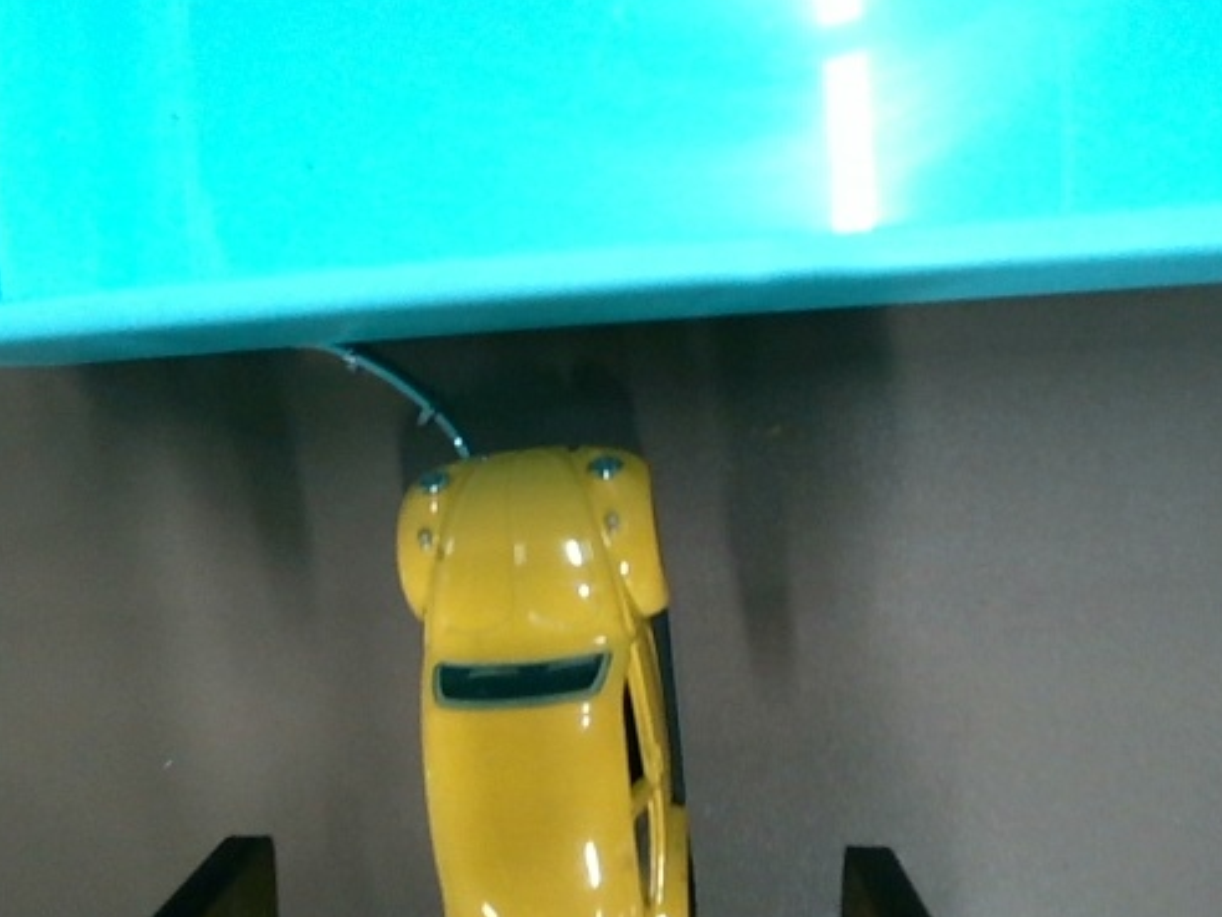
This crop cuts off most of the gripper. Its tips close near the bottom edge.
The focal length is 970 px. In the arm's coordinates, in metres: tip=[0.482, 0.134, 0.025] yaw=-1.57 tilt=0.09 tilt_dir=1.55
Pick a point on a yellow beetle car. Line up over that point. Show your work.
Yellow beetle car: at (532, 580)
Going straight down, the gripper lands at: (560, 899)
Offset right in the image ≈ -0.004 m
Offset up in the image ≈ 0.055 m
Image right, in the arm's axes = (cos(yaw), sin(yaw)) = (cos(-1.57), sin(-1.57)) = (0.001, -1.000)
Image up, in the arm's axes = (-sin(yaw), cos(yaw)) = (1.000, 0.001)
Move = offset right × image right + offset up × image up = -0.004 × (0.001, -1.000) + 0.055 × (1.000, 0.001) = (0.055, 0.004) m
Target = tip + move = (0.482, 0.134) + (0.055, 0.004) = (0.537, 0.138) m
Distance to move = √(0.055² + 0.004²) = 0.055 m
Already lined up (within 0.02 m)? 0.055 ≥ 0.02, so no
